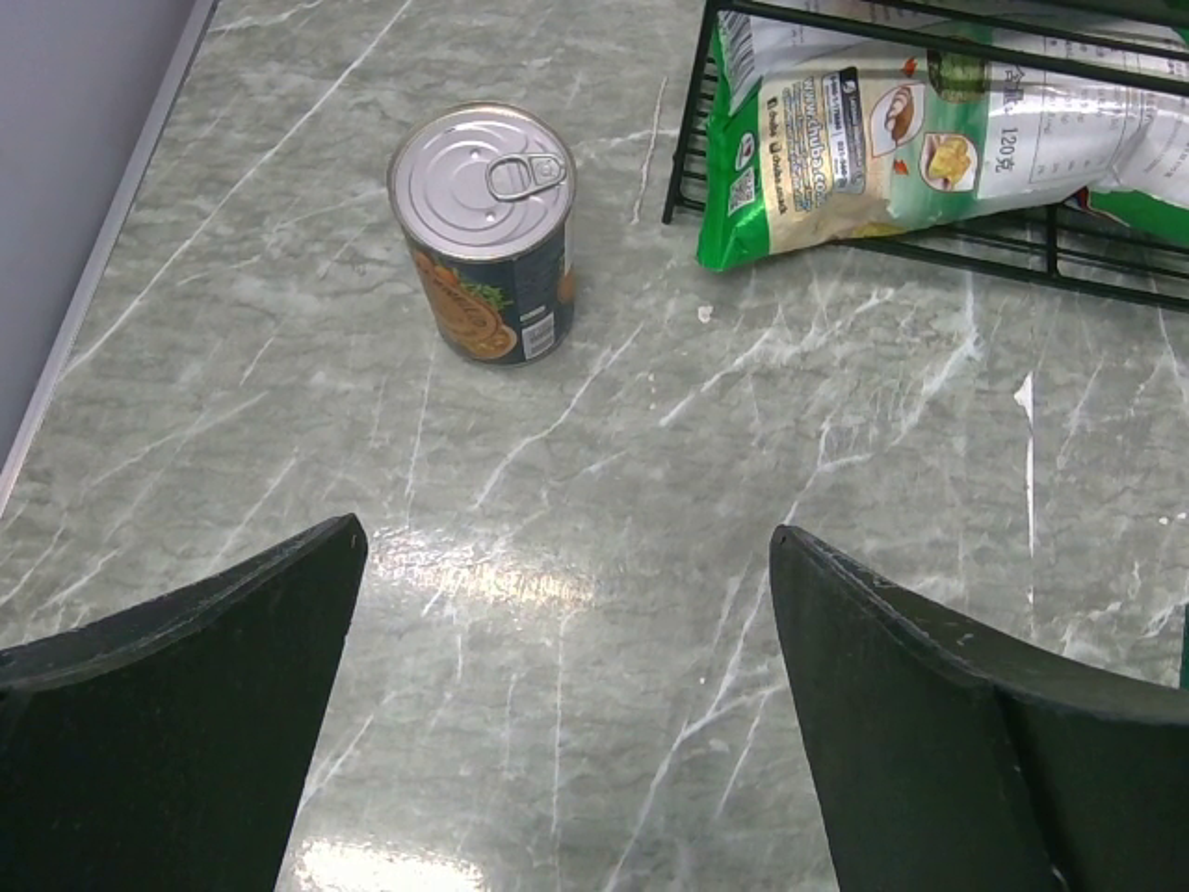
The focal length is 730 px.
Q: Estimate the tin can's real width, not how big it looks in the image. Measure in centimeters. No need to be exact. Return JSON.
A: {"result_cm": 6}
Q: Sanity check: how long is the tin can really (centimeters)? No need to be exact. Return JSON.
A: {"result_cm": 12}
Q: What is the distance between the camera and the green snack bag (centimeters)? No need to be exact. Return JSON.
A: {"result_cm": 32}
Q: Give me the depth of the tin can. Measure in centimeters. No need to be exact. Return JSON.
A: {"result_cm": 29}
